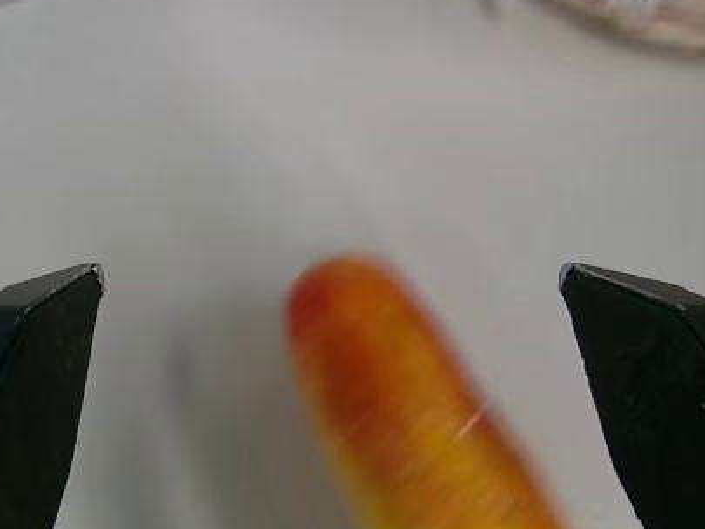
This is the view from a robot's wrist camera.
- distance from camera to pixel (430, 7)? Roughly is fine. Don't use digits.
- Three hundred twelve millimetres.
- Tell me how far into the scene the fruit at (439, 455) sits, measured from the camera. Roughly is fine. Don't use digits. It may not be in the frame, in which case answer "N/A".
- One hundred sixty-six millimetres.
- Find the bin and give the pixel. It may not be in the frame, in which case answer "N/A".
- N/A
